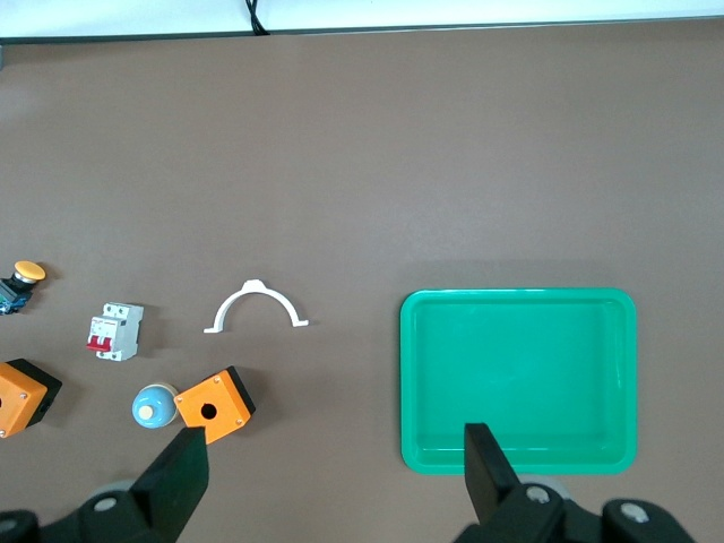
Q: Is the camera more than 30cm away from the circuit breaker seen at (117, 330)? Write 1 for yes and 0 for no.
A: 1
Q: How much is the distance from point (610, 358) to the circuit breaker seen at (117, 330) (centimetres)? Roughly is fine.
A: Roughly 70cm in a straight line.
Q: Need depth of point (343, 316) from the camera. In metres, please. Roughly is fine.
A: Roughly 0.65m.
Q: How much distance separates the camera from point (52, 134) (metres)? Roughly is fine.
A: 0.65m or so.
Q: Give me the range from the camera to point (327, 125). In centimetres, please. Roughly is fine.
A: Around 65cm.
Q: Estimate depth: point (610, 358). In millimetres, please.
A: The depth is 633mm.
